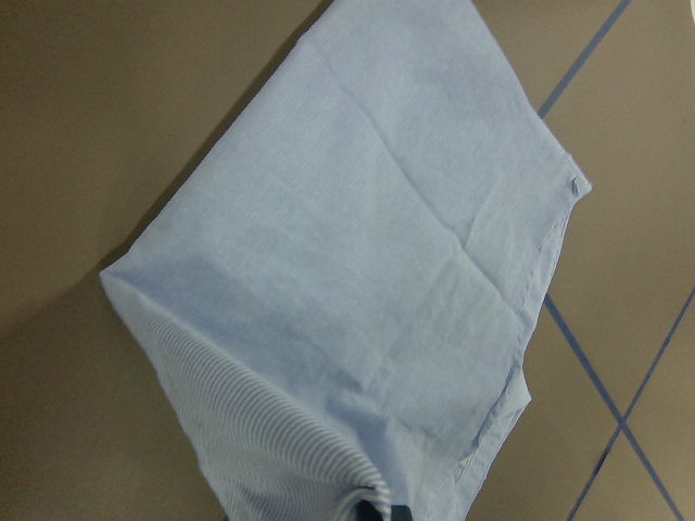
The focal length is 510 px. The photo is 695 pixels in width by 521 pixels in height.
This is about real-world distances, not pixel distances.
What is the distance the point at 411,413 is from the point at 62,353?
0.27 meters

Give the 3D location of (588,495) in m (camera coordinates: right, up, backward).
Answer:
(0.294, -0.284, -0.616)

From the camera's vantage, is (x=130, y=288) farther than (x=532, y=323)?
No

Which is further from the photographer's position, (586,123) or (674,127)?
(674,127)

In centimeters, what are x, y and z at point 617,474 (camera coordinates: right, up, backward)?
(34.8, -27.3, -65.0)

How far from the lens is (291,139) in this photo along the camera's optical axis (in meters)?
0.34

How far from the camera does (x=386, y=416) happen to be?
0.41 metres

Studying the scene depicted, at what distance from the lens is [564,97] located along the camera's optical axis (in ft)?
1.63

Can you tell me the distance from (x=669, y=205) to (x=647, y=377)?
225mm

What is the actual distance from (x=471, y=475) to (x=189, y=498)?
0.28 meters

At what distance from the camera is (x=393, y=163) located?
39.4 cm

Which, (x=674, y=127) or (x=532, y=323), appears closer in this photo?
(x=532, y=323)

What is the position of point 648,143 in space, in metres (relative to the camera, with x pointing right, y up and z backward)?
(0.355, 0.141, -0.594)

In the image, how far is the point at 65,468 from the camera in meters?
0.29

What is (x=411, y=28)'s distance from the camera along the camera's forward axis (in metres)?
0.39

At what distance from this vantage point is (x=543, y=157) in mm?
486

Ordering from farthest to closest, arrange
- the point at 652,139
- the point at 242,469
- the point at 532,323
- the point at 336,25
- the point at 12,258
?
1. the point at 652,139
2. the point at 532,323
3. the point at 336,25
4. the point at 12,258
5. the point at 242,469

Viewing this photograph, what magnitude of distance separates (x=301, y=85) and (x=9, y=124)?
0.568 ft

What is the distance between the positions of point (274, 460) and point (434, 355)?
27.5 cm

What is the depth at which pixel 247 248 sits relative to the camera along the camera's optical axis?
0.33 m

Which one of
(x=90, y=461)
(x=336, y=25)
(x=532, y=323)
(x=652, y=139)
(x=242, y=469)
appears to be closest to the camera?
(x=242, y=469)

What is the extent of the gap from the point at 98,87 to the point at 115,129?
24mm

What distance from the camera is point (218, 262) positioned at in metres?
0.32
